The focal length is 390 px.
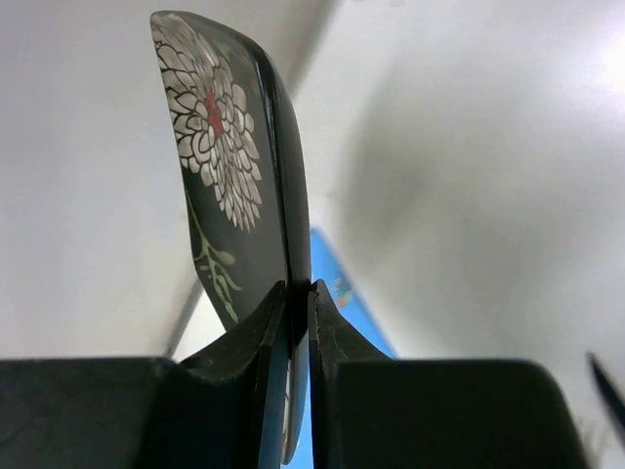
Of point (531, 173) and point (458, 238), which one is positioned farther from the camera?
point (458, 238)

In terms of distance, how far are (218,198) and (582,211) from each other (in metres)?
0.213

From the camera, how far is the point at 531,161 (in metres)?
0.244

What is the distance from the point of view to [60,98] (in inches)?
14.14

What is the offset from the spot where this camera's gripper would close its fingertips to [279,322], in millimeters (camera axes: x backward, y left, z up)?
(49, 4, -3)

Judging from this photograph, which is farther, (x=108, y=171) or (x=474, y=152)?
(x=108, y=171)

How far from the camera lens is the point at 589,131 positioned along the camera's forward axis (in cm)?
21.8

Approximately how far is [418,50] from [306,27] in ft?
0.504

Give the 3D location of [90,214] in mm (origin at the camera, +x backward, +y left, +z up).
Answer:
(-504, 295, 30)

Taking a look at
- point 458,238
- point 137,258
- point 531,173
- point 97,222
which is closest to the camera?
point 531,173

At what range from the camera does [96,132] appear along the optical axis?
15.93 inches

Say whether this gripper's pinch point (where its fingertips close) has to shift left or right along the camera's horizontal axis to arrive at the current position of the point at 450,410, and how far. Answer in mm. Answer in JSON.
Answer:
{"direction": "right", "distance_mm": 16}

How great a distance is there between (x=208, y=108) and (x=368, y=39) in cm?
21.3

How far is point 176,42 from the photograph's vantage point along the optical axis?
0.183m

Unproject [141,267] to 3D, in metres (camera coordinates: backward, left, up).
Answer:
(-0.665, 0.300, -0.052)

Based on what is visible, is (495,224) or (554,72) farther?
(495,224)

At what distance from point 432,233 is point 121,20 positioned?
317mm

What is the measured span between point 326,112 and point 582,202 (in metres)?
0.251

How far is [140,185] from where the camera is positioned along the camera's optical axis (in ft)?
1.629

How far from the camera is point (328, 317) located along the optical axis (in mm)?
102

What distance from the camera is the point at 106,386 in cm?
3.2

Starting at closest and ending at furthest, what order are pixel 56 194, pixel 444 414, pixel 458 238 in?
pixel 444 414, pixel 458 238, pixel 56 194

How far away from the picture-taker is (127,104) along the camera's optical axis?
15.45 inches

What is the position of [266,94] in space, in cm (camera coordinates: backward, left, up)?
(-12.5, 1.6, 4.7)

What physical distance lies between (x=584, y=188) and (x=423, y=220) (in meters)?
0.117

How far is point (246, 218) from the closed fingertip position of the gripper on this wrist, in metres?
0.059

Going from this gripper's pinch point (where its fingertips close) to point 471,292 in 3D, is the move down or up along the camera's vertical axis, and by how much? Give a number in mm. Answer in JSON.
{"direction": "down", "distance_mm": 22}
